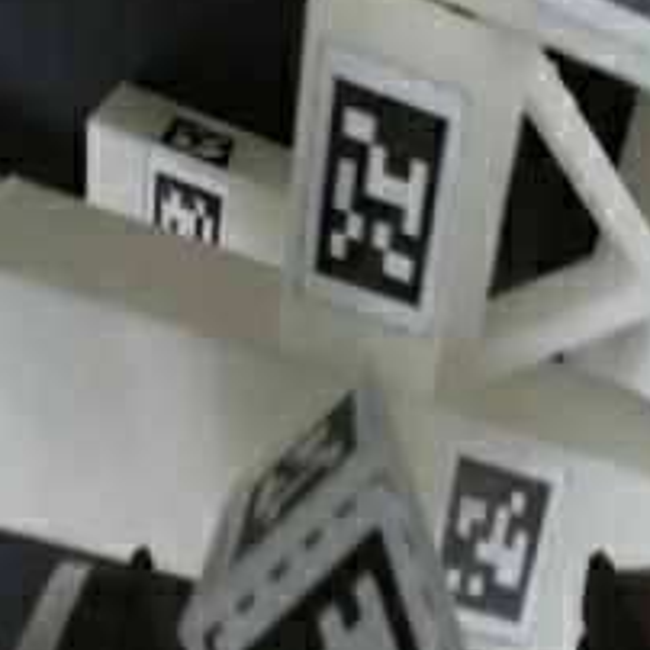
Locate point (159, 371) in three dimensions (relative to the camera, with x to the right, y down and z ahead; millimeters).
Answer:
(-30, 5, 93)

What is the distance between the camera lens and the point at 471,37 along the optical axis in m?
0.08

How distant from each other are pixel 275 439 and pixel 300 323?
14mm

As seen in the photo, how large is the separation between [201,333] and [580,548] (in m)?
0.08

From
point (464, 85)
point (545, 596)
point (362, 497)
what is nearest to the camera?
point (362, 497)

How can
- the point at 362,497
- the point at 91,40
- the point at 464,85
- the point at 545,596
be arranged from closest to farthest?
the point at 362,497
the point at 464,85
the point at 545,596
the point at 91,40

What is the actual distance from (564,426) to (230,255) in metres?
0.07

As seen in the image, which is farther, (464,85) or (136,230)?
(136,230)

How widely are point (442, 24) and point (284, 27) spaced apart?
0.337ft

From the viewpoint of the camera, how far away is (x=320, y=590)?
2.43 inches

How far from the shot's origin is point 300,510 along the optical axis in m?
0.07

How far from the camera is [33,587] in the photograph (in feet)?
0.70

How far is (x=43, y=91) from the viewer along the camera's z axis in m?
0.18

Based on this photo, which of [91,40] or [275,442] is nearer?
[275,442]

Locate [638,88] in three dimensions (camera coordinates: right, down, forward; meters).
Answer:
(0.112, -0.047, 0.179)

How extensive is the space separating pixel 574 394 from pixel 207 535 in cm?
8.2

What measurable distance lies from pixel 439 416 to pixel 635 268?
4.5 cm

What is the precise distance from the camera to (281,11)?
174mm

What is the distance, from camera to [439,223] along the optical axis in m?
0.09

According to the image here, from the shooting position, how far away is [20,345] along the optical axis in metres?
0.09

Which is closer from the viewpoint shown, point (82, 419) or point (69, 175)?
point (82, 419)

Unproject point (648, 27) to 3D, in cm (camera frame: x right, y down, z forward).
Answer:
(5.4, -2.8, 8.4)

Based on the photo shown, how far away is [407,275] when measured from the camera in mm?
91
